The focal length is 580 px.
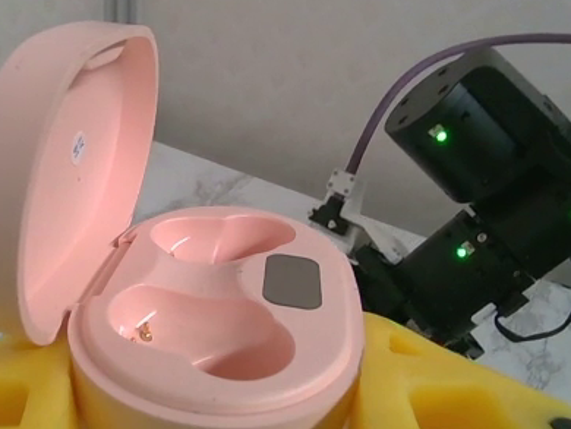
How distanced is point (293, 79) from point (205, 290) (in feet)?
2.310

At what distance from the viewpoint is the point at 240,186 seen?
75.4 cm

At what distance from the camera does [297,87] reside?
0.770m

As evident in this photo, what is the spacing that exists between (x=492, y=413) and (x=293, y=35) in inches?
27.81

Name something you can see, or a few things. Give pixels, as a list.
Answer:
- pink charging case (214,368)

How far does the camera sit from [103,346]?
0.074 meters

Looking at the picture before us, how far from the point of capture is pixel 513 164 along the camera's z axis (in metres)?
0.312

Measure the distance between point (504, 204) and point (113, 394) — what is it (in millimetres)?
298

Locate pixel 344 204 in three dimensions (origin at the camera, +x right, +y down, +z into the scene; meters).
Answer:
(0.039, -0.007, 0.401)

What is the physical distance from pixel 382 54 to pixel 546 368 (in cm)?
38.0

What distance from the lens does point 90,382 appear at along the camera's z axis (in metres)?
0.072

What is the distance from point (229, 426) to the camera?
0.224ft

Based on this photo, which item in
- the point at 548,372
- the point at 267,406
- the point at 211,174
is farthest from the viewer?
the point at 211,174

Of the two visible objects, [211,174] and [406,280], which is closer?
[406,280]

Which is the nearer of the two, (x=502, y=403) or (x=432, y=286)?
(x=502, y=403)

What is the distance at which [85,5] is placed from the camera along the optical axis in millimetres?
741

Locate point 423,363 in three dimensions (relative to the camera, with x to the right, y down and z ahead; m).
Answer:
(0.018, 0.020, 0.081)

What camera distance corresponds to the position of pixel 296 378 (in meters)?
0.073
